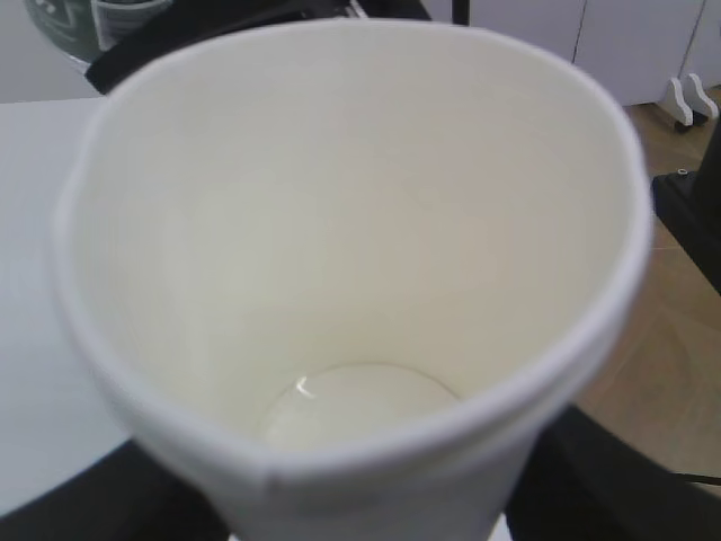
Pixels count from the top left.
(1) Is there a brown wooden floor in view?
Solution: Yes
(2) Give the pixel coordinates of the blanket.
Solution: Can't see any blanket
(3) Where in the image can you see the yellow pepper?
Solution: Yellow pepper not found
